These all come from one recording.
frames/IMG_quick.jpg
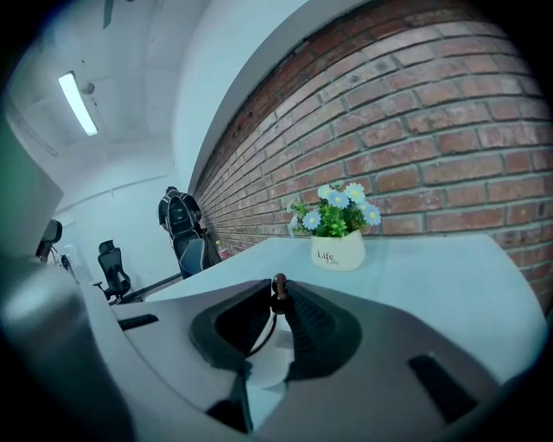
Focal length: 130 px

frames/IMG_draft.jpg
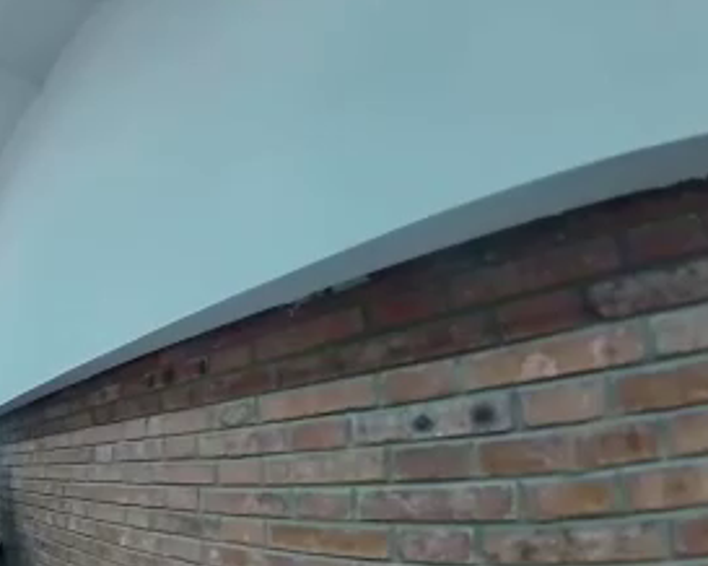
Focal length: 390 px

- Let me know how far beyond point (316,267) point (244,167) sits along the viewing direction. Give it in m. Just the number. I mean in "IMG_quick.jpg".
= 0.38
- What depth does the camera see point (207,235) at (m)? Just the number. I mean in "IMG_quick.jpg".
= 1.90
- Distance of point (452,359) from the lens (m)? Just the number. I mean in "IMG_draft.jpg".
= 0.56
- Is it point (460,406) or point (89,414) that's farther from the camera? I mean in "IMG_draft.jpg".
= point (89,414)
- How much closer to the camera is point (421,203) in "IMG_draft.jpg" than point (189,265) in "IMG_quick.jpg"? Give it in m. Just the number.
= 0.47
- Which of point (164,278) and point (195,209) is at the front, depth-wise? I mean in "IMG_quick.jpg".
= point (195,209)
